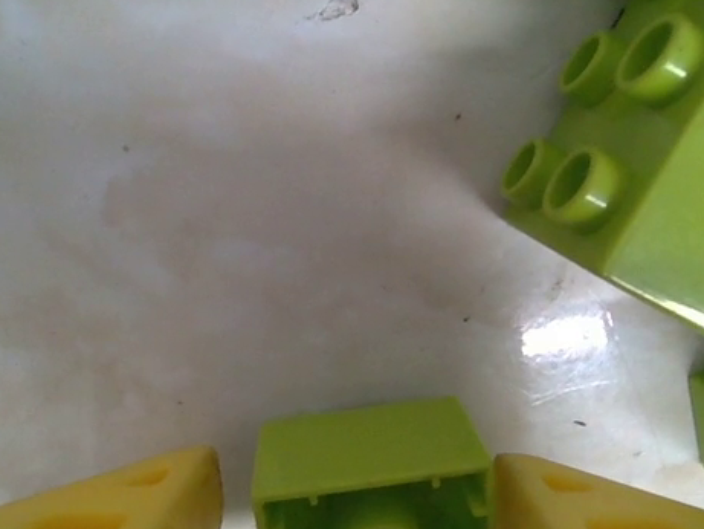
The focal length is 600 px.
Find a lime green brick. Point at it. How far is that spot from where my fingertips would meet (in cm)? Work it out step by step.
Where the fingertips would meet: at (356, 480), depth ~ 9.4 cm
Lime green brick: at (370, 502), depth ~ 8.2 cm
Ahead = object depth - fingertip depth = 8.2 - 9.4 = -1.2 cm
Right of the fingertips ~ 0.2 cm
Down from the fingertips ~ -0.1 cm
Distance = sqrt(ahead**2 + right**2 + down**2) = sqrt((-1.2)**2 + 0.2**2 + (-0.1)**2) = 1.2 cm
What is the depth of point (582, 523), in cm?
6.9
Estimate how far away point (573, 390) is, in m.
0.103
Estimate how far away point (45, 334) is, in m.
0.092
